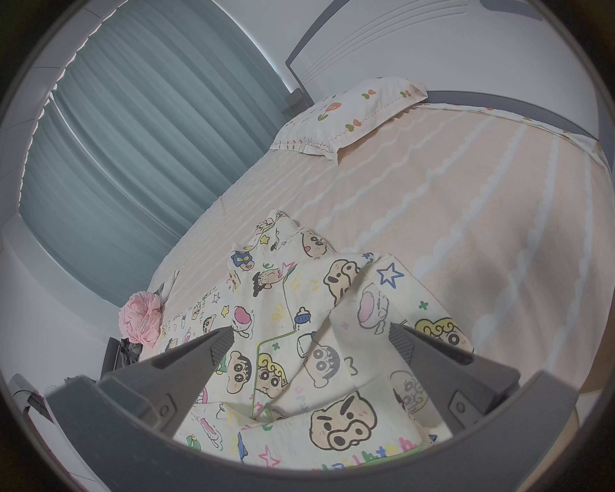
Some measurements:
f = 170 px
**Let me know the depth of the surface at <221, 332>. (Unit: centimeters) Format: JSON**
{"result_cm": 7.8}

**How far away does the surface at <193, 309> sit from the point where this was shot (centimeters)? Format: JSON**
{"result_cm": 32.7}

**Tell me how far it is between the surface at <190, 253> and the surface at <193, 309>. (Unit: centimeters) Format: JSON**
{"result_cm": 45.0}

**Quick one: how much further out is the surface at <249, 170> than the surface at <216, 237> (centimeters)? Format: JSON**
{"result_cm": 48.3}

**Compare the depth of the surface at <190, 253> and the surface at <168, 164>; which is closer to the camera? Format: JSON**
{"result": "surface at <190, 253>"}

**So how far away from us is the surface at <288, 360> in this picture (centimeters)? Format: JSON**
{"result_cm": 15.0}

